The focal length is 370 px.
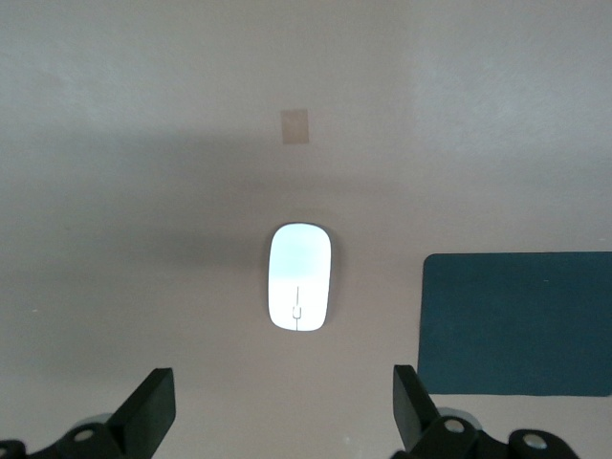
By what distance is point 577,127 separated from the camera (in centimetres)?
31.6

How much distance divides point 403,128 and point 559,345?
0.274 metres

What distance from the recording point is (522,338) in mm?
375

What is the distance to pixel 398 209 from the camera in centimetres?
34.7

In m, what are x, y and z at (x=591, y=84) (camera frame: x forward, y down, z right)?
(0.306, -0.124, 0.235)

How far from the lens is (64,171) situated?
356 mm

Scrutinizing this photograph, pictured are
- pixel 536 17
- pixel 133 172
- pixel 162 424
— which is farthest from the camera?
pixel 133 172

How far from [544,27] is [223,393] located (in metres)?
0.468

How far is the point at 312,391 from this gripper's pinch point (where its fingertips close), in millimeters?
272

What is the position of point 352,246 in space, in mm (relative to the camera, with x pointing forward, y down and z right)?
(360, 12, 42)

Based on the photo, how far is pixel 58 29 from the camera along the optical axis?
0.319 m

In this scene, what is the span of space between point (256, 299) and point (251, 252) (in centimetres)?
5.1

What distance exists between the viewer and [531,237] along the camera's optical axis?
346mm

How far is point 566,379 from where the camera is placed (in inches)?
15.17

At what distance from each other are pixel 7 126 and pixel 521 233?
0.494 m

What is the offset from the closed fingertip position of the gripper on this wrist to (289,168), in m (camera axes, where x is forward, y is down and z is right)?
(0.178, -0.122, -0.008)

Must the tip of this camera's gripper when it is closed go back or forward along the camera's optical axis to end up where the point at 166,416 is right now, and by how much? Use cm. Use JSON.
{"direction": "back", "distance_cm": 2.1}

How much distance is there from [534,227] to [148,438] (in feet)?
1.150

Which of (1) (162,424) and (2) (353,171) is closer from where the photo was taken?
(1) (162,424)

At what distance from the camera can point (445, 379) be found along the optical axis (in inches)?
15.54

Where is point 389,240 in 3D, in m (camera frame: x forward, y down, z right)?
(0.356, 0.007, 0.077)

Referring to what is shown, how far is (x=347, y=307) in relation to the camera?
0.379 metres

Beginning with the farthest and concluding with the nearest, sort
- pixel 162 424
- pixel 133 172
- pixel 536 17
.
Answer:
pixel 133 172, pixel 536 17, pixel 162 424

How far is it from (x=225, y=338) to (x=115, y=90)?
26.5cm

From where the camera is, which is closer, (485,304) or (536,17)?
(536,17)

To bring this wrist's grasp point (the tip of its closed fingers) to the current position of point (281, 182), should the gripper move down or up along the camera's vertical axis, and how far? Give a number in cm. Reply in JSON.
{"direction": "up", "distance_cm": 11.0}

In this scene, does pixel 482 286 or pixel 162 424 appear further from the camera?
pixel 482 286
